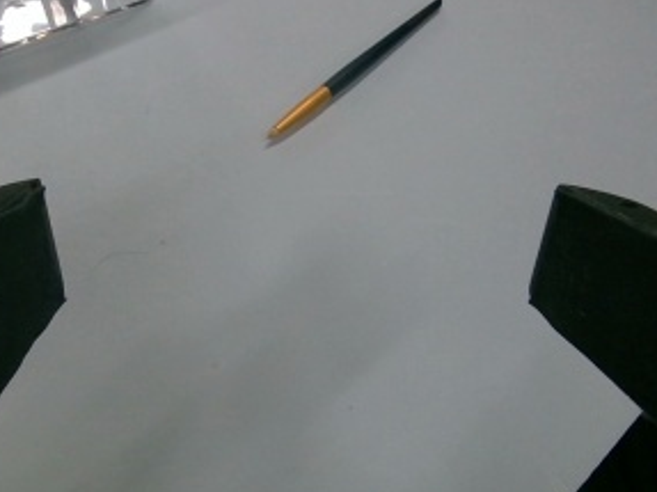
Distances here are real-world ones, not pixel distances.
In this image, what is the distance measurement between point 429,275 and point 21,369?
0.147 meters

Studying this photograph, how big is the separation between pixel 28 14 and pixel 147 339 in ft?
0.566

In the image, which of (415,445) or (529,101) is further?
(529,101)

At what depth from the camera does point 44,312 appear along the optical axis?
8.0 cm

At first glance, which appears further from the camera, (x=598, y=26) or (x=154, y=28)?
(x=598, y=26)

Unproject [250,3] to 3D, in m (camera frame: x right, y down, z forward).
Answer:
(-0.042, -0.129, 0.261)

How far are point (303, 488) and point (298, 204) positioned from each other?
104 mm

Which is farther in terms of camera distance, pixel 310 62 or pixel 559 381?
pixel 310 62

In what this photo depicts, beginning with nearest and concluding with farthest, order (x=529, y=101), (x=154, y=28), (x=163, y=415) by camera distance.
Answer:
1. (x=163, y=415)
2. (x=154, y=28)
3. (x=529, y=101)

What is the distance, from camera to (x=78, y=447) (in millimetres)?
140

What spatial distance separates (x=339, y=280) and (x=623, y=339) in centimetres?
11.5

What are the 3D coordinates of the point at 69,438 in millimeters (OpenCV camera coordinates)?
(-78, 58, 140)

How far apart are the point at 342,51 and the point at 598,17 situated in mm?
165

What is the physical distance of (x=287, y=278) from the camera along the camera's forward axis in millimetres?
183

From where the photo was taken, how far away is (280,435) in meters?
0.155

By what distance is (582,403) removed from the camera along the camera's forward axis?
184 mm

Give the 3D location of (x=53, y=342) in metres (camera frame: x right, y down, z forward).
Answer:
(-0.090, 0.032, 0.153)

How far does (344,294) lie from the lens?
0.185m

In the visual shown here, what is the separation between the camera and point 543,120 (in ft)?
0.841

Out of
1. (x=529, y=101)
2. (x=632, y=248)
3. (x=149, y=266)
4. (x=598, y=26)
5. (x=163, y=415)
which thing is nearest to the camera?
(x=632, y=248)

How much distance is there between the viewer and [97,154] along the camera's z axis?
0.194 meters

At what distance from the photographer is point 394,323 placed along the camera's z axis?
0.184 meters

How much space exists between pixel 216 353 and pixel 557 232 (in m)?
0.113
